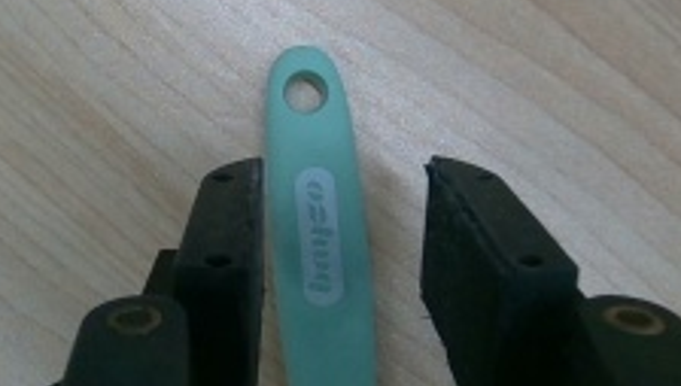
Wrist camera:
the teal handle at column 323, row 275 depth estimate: 0.121 metres
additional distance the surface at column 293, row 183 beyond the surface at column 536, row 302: 0.047 metres
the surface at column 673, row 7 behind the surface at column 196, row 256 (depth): 0.060 metres
